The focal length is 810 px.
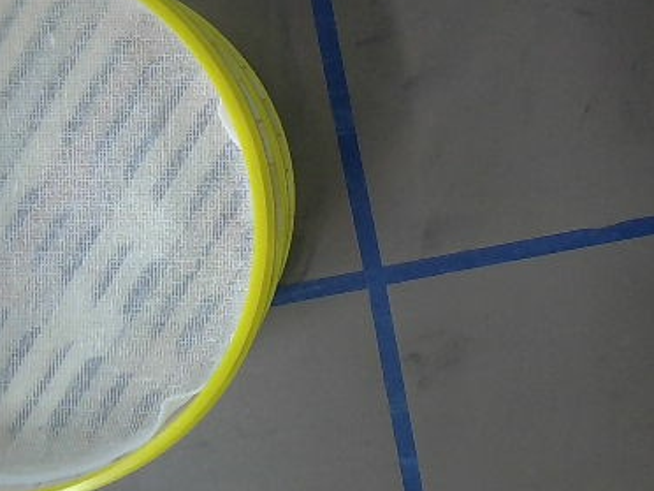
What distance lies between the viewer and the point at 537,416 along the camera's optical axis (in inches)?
17.01

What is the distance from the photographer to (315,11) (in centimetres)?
40.6

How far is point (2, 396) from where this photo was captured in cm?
34.9

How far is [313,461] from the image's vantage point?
44.0 centimetres

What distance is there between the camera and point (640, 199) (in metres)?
0.413

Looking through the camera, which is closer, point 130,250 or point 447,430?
point 130,250

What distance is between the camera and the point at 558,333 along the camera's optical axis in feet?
1.394

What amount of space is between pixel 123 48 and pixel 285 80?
10.4 centimetres

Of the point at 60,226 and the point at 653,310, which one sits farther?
the point at 653,310

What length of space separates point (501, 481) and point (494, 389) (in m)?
0.052

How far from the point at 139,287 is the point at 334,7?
170mm

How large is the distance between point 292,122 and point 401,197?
67 mm

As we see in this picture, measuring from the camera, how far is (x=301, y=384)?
0.434 m

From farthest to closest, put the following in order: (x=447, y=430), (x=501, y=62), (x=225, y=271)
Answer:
(x=447, y=430) → (x=501, y=62) → (x=225, y=271)

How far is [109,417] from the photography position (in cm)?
34.5

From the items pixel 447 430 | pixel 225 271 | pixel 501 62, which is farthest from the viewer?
pixel 447 430

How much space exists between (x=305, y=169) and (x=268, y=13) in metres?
0.079

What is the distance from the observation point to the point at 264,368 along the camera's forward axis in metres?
0.434

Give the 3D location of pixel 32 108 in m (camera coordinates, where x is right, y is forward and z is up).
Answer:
(-0.115, 0.332, 0.054)

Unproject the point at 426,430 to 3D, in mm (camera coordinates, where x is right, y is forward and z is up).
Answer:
(54, 435, -100)

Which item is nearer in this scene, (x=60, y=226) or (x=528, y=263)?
(x=60, y=226)

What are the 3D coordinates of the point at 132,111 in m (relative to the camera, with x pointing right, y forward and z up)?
(-0.076, 0.330, 0.053)

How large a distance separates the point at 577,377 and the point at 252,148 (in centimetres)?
23.5
